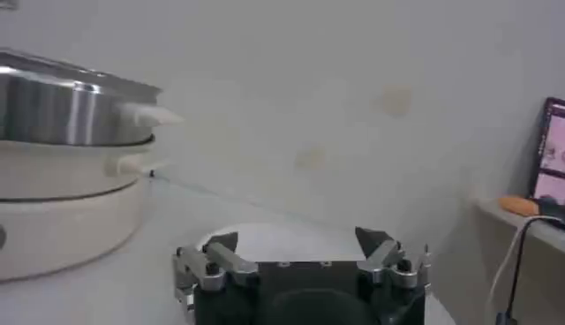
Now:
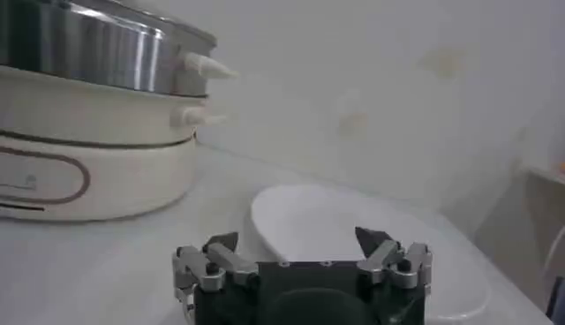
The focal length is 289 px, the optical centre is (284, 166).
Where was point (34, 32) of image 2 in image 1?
out of view
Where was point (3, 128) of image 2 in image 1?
out of view
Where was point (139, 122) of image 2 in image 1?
[71, 175]
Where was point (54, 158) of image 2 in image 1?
out of view
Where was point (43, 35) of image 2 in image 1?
out of view
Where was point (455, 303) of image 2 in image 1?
out of view
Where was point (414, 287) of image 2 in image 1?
on the gripper
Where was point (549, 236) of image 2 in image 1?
[494, 272]
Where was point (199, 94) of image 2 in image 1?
[143, 140]
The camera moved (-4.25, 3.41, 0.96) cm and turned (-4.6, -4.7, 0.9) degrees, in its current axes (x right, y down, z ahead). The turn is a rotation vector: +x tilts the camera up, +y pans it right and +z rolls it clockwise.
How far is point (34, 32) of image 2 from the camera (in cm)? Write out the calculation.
In image 1: out of view, so can't triangulate
Estimated depth ≈ 23.3 cm
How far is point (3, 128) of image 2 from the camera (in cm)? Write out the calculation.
In image 1: out of view, so can't triangulate
Estimated depth ≈ 25.7 cm
